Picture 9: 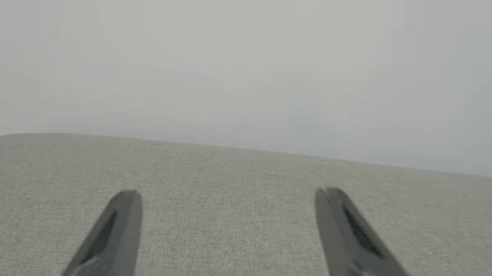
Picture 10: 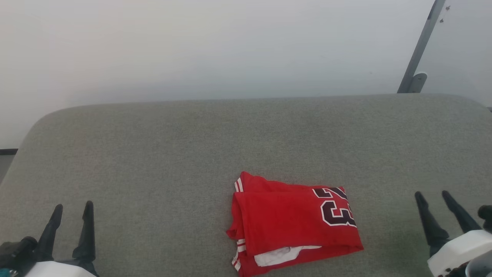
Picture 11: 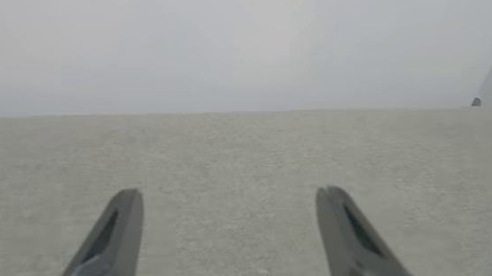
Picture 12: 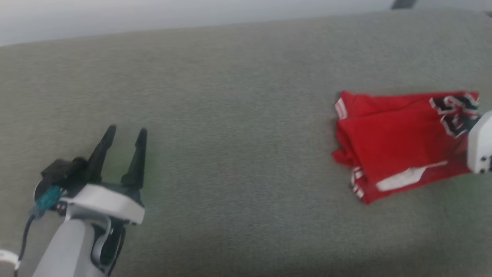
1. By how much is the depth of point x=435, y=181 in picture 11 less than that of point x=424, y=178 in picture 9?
0.132 metres.
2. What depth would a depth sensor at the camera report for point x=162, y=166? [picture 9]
0.418 metres.
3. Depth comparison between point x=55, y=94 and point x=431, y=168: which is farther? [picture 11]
Point x=55, y=94.
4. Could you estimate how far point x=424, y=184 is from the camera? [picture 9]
0.417 metres.
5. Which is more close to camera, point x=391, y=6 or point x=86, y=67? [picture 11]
Point x=86, y=67.
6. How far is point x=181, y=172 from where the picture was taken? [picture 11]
0.270 metres.
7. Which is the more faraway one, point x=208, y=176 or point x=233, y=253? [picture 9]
Point x=208, y=176.
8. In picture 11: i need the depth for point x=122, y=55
0.456 metres.
